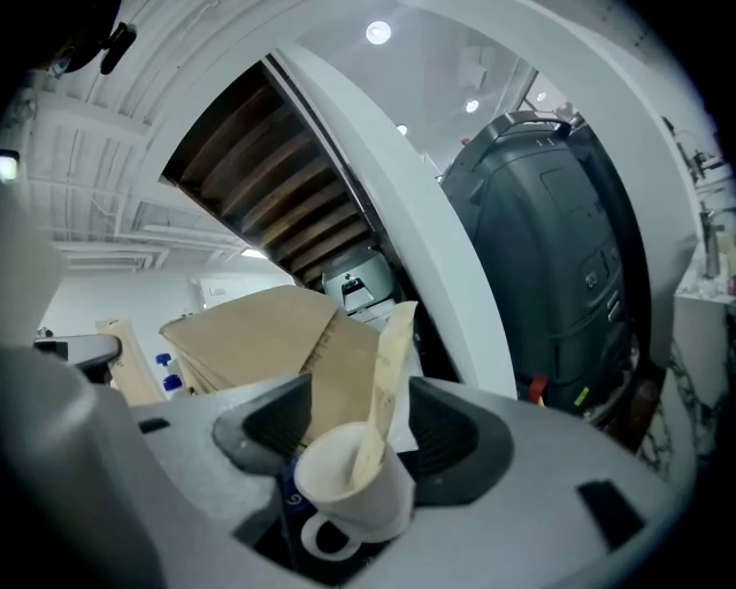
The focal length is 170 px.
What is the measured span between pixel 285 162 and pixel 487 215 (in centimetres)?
155.9

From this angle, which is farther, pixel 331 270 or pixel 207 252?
pixel 207 252

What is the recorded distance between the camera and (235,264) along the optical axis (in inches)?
106.17

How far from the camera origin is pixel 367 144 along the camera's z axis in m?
0.36

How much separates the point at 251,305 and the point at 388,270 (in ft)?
3.23

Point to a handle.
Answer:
(312, 536)

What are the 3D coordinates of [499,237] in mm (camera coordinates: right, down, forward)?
(399, -163, 413)

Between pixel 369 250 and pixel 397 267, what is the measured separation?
939mm

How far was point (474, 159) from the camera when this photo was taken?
0.35 metres

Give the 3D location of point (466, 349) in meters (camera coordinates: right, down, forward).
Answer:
(0.245, 0.130, 0.361)

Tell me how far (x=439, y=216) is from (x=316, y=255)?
196.4 centimetres

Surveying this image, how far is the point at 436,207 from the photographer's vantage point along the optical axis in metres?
0.33

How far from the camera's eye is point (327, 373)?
35.0 cm

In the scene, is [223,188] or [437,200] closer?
[437,200]

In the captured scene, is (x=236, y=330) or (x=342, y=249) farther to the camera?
(x=342, y=249)

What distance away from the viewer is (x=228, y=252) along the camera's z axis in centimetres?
230.4

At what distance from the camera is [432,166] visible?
5167 millimetres

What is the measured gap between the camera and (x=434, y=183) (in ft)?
1.08
